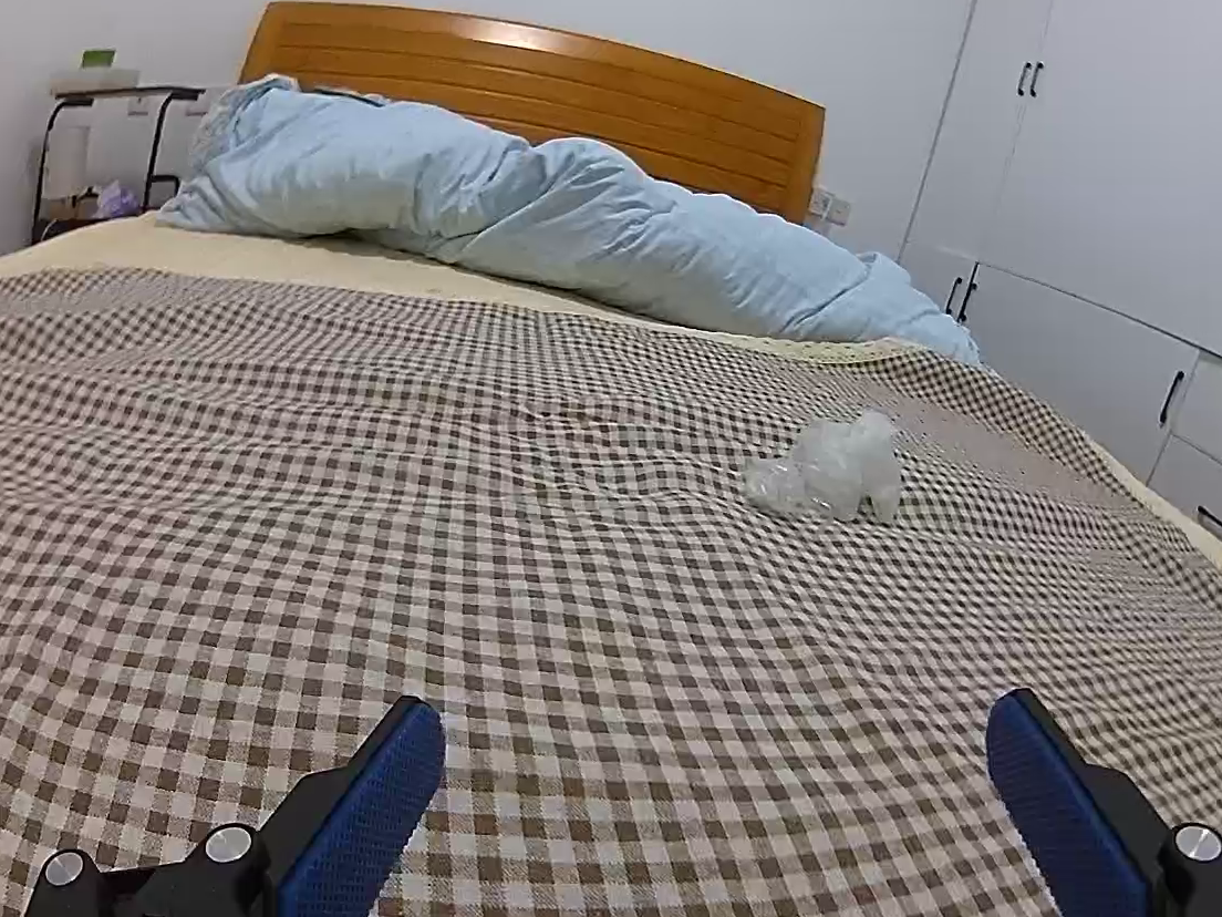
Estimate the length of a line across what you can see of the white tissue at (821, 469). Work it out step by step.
True span ≈ 6.1 cm
Edge pixels: (821, 509), (823, 420)
Apparent span = sqrt((823 - 821)^2 + (509 - 420)^2) = 89 px
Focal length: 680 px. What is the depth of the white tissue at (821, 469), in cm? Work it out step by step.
Depth = focal length * true span / apparent span = 680 * 6.1 / 89 = 46.6 cm
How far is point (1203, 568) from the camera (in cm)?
59.0
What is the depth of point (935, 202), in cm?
205.0
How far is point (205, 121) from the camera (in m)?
0.88
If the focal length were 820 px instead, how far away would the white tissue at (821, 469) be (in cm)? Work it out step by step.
Depth = focal length * true span / apparent span = 820 * 6.1 / 89 = 56.2 cm
